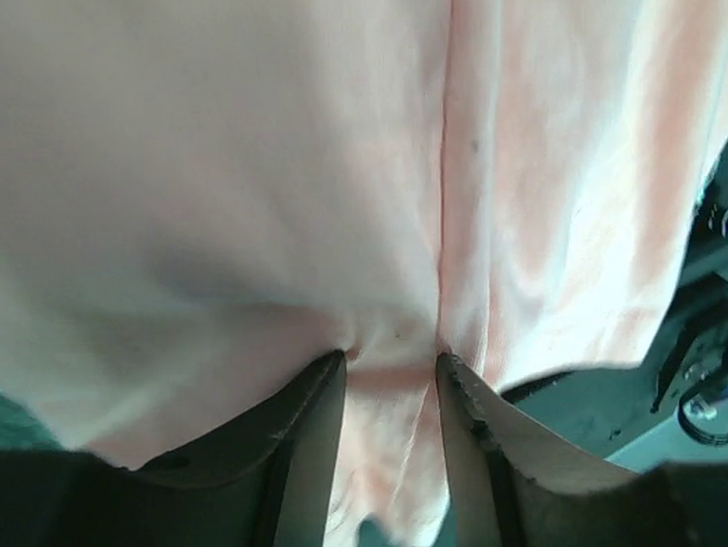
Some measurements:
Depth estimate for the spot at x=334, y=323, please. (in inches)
about 5.3 inches
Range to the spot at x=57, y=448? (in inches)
about 4.7 inches
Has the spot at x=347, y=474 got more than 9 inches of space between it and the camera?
no
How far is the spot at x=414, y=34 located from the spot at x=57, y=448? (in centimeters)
about 11.3 centimeters
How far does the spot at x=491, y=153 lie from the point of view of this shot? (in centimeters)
about 12.6 centimeters
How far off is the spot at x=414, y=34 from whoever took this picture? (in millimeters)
about 97 millimeters
